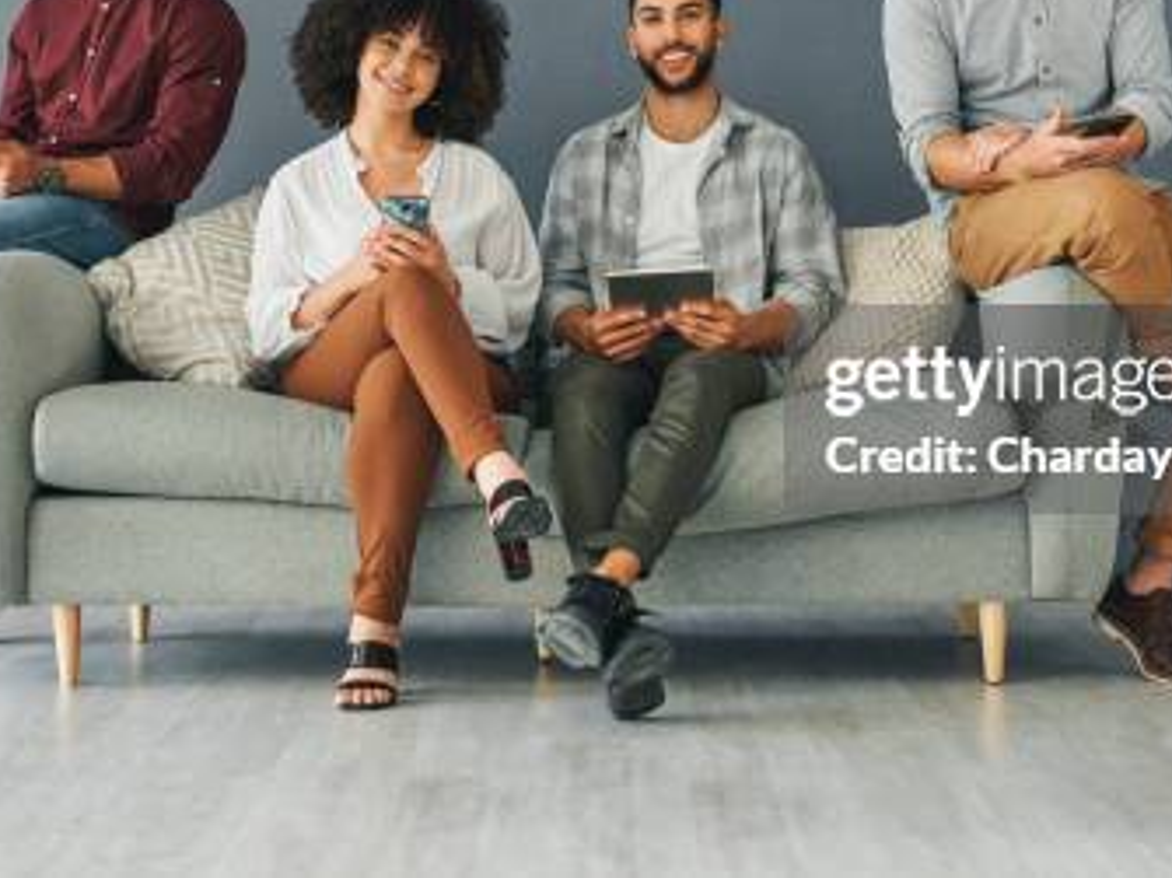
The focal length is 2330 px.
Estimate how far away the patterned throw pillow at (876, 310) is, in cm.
382.0
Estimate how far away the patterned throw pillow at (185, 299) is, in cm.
372.1
